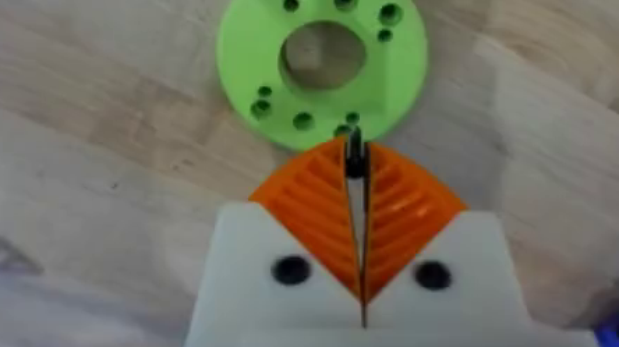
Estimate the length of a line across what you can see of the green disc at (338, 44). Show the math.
Physical size ≈ 8.6 cm
Opposite edges: (218, 63), (423, 31)
Size in pixels = √((423 - 218)² + (63 - 31)²) = 207 px
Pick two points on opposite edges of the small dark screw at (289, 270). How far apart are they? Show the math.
Physical size ≈ 1.1 cm
Opposite edges: (272, 270), (310, 270)
Size in pixels = 310 - 272 = 38 px
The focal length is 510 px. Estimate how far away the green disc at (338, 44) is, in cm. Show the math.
Distance = focal length · physical size / size in pixels = 510 · 8.6 / 207 = 21.2 cm
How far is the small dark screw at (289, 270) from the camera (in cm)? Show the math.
Distance = focal length · physical size / size in pixels = 510 · 1.1 / 38 = 14.8 cm
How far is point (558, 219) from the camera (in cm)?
29.1
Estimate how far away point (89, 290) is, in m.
0.290
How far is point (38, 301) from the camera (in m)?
0.291
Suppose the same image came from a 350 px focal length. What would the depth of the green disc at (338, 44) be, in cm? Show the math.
Distance = focal length · physical size / size in pixels = 350 · 8.6 / 207 = 14.5 cm
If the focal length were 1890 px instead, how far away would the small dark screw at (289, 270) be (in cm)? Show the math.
Distance = focal length · physical size / size in pixels = 1890 · 1.1 / 38 = 54.7 cm
